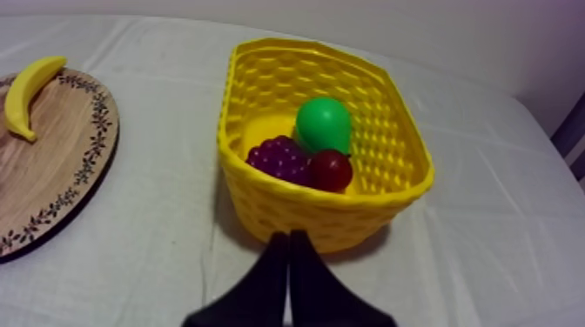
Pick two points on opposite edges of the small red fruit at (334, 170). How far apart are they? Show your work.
Real size ≈ 4.4 cm
Opposite edges: (309, 170), (352, 170)
Apparent size = 352 − 309 = 43 px
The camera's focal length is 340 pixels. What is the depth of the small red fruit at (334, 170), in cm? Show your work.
Distance from the camera = focal length × real size ÷ apparent size = 340 × 4.4 ÷ 43 = 34.8 cm
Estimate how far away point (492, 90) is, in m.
0.72
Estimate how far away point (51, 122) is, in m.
0.33
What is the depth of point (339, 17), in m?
0.60
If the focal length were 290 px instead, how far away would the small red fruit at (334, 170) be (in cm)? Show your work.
Distance from the camera = focal length × real size ÷ apparent size = 290 × 4.4 ÷ 43 = 29.7 cm
